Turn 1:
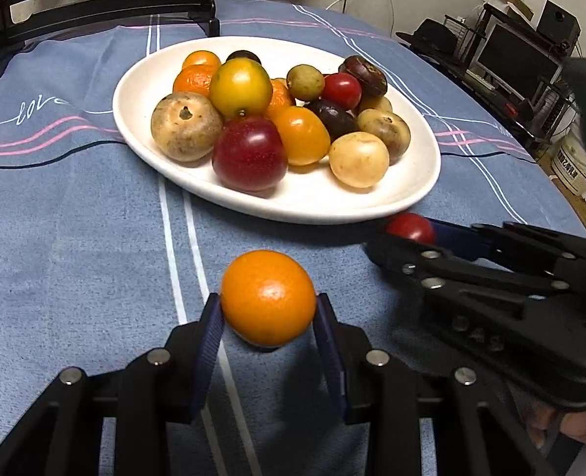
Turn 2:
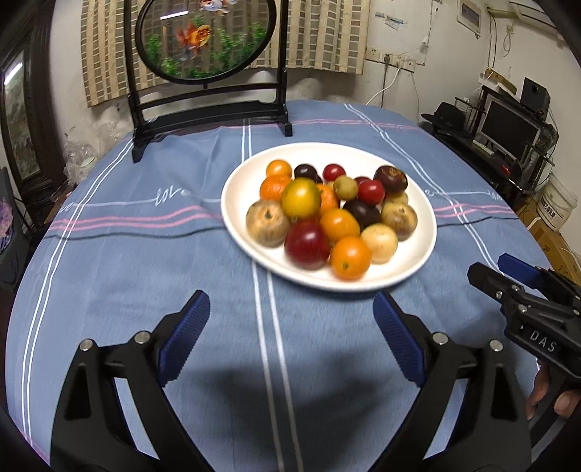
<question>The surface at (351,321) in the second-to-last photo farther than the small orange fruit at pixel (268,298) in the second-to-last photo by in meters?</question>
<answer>0.042</answer>
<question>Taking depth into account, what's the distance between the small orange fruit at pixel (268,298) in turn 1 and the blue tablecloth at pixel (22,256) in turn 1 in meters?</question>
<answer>0.135</answer>
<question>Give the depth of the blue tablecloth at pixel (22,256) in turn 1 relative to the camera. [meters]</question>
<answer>0.112</answer>
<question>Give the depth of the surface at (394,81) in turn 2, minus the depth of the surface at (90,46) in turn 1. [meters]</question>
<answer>0.700</answer>
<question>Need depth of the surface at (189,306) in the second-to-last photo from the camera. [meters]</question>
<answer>0.129</answer>
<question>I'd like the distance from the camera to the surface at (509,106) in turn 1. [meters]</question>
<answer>0.812</answer>
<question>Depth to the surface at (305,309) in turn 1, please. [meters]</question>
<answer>0.109</answer>
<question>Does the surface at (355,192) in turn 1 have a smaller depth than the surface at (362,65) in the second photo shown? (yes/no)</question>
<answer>Yes.</answer>
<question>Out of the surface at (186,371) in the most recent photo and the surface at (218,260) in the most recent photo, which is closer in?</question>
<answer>surface at (186,371) in the most recent photo</answer>
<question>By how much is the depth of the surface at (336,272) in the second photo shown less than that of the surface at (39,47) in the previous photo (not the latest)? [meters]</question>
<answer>0.073</answer>
